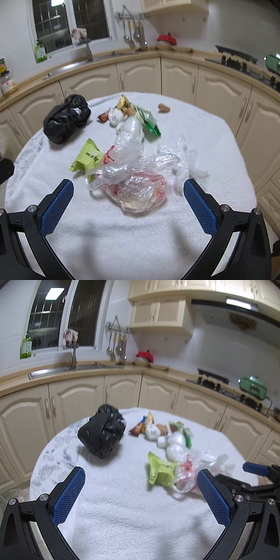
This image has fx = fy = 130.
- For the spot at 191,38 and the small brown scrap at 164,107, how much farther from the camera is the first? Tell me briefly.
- Something like 764 mm.
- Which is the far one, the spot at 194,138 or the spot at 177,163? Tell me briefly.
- Looks like the spot at 194,138.
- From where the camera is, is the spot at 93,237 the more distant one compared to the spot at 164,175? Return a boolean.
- false
